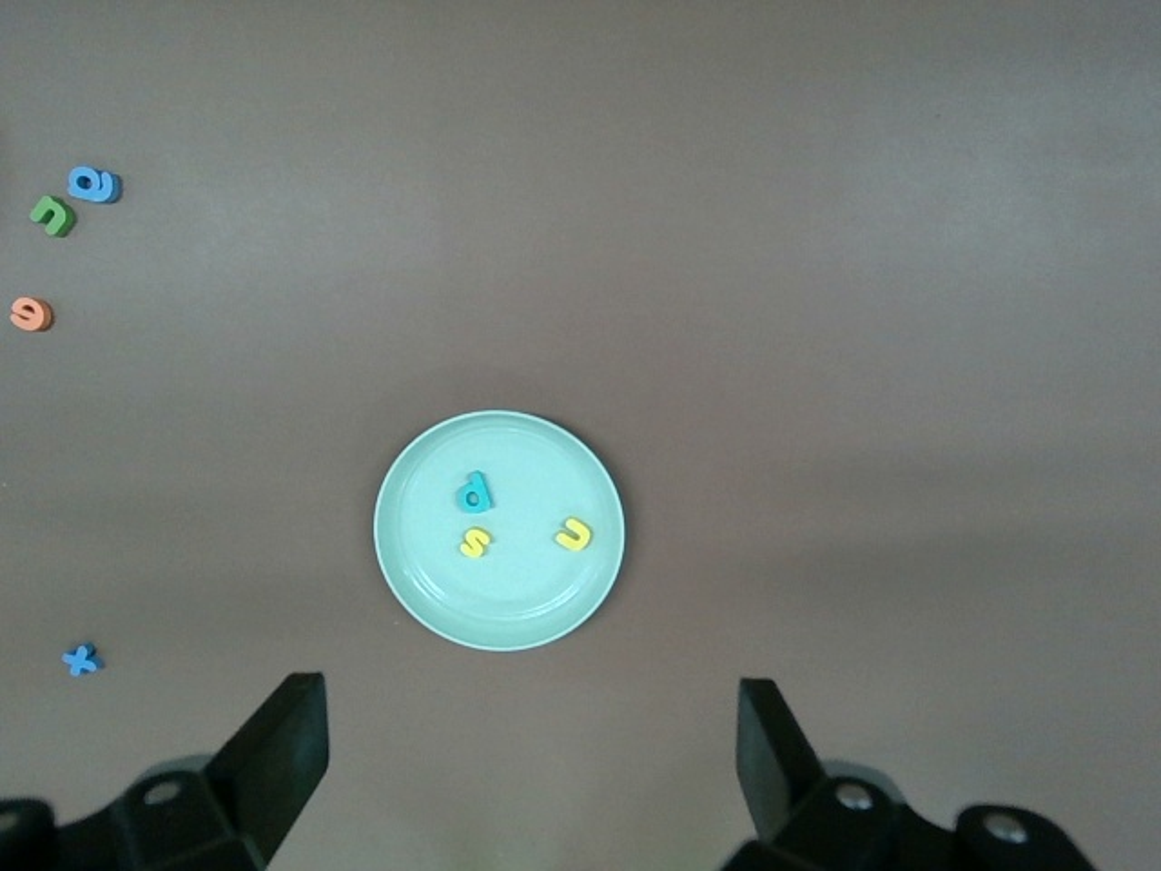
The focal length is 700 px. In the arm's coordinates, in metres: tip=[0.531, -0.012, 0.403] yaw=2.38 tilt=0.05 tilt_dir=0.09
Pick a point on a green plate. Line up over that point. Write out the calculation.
Green plate: pixel (525, 597)
Going straight down, the gripper lands at: (581, 440)
Gap right in the picture ≈ -0.049 m
Gap up in the picture ≈ -0.135 m
Picture right, in the arm's axes = (cos(yaw), sin(yaw)) = (cos(2.38), sin(2.38)) = (-0.724, 0.690)
Picture up, in the arm's axes = (-sin(yaw), cos(yaw)) = (-0.690, -0.724)
Move = gap right · picture right + gap up · picture up = -0.049 · (-0.724, 0.690) + (-0.135) · (-0.690, -0.724) = (0.129, 0.064) m
New position = tip + move = (0.531, -0.012) + (0.129, 0.064) = (0.660, 0.052) m
Distance to move = √(0.129² + 0.064²) = 0.144 m
Already lined up (within 0.02 m)? 0.144 ≥ 0.02, so no
